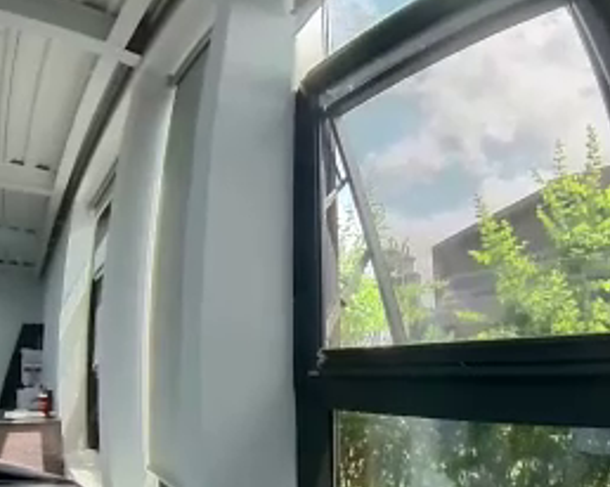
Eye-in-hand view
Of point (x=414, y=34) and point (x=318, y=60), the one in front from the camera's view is point (x=414, y=34).
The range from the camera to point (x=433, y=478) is 63.5 centimeters.
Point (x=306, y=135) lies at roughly 96.7 centimeters from the camera.
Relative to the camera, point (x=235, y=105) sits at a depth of 85.2 centimeters.
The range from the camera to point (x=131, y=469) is 118.5 centimeters.
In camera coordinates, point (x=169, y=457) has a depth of 108.0 centimeters.
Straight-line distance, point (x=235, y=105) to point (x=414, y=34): 44.3 centimeters.
